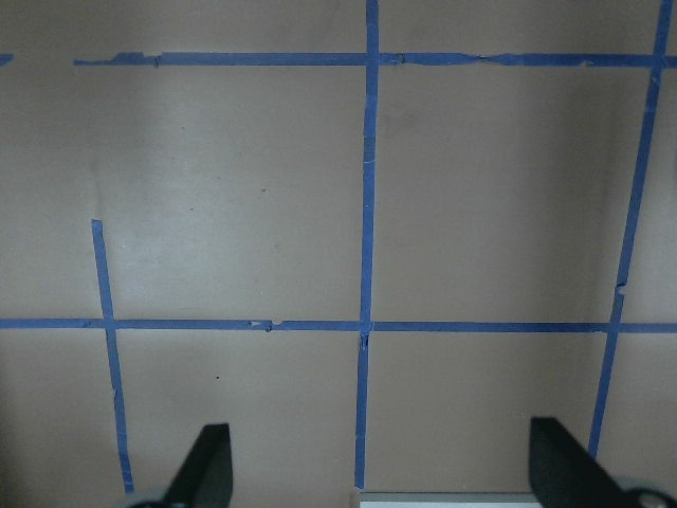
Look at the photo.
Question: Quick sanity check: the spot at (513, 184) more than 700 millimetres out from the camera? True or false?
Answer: false

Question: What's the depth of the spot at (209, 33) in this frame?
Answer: 405 millimetres

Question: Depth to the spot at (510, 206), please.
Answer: 440 millimetres

